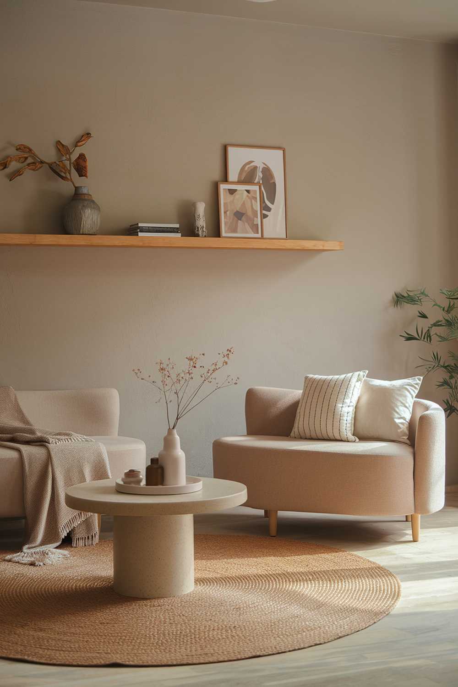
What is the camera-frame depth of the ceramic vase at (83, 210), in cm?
450.8
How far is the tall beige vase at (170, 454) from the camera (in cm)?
304.9
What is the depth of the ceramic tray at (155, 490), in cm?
299.2
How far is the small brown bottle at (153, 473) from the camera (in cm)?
303.7
